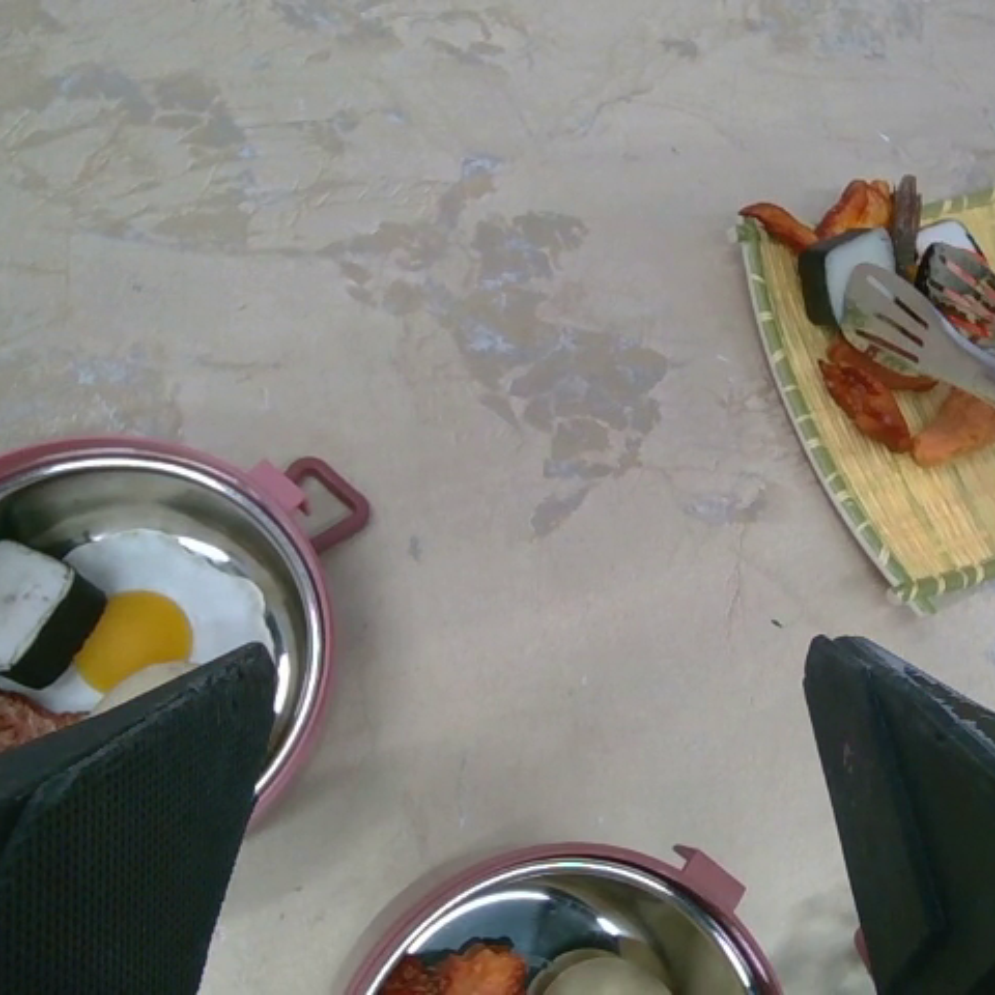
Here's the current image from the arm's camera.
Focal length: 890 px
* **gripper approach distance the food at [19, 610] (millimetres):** 92
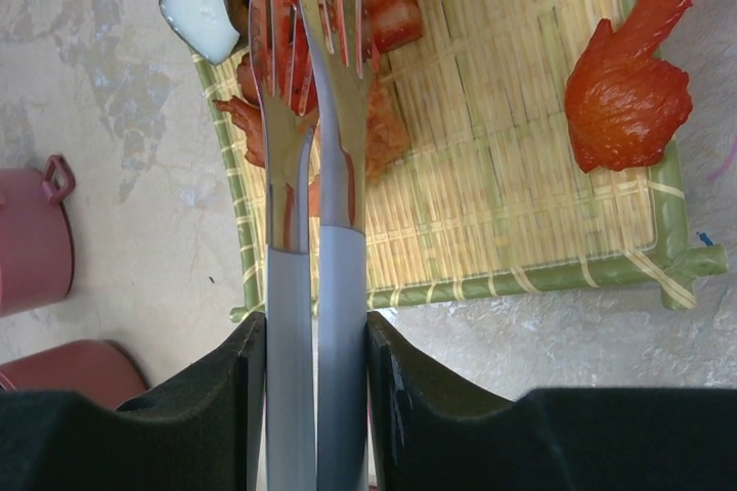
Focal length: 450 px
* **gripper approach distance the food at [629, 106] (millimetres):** 42
